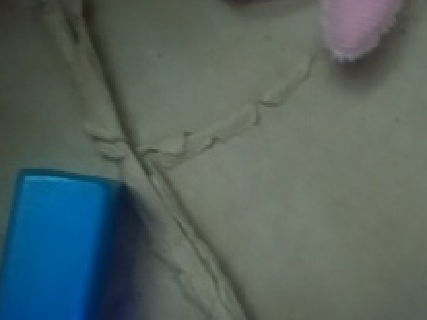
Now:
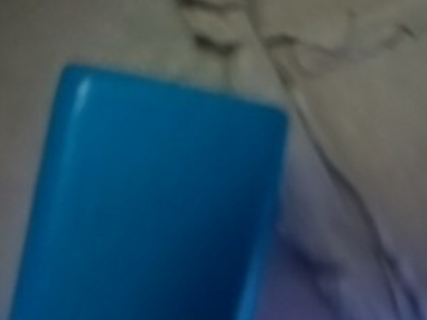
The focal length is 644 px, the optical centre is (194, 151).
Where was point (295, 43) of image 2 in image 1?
[157, 152]
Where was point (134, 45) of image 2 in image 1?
[73, 161]
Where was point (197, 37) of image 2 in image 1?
[103, 155]
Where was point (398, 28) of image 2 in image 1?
[213, 138]
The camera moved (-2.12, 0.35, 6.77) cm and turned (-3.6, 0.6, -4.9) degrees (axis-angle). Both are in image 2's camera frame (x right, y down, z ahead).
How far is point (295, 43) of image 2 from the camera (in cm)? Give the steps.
Match in image 1: (157, 152)
Lens distortion: small
Corrected for the turn = (157, 152) rotated by (3.6, -0.6, 4.9) degrees = (152, 108)
Disparity in x = 152 - 295 = -143 px
Pixels from centre = 152 - 194 = -42 px
Depth = (focal length · move right - pixels from centre · move ahead) / disparity = (644 · (-2.12) - (-42) · 6.77) / (-143) = (-1365.28 - (-284.34)) / (-143) = -1080.94 / (-143) = 7.6 cm
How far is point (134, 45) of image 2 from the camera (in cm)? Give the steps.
Match in image 1: (73, 161)
Lens distortion: small
Corrected for the turn = (73, 161) rotated by (3.6, -0.6, 4.9) degrees = (67, 110)
Disparity in x = 67 - 134 = -67 px
Pixels from centre = 67 - 194 = -127 px
Depth = (focal length · move right - pixels from centre · move ahead) / disparity = (644 · (-2.12) - (-127) · 6.77) / (-67) = (-1365.28 - (-859.79)) / (-67) = -505.49 / (-67) = 7.5 cm
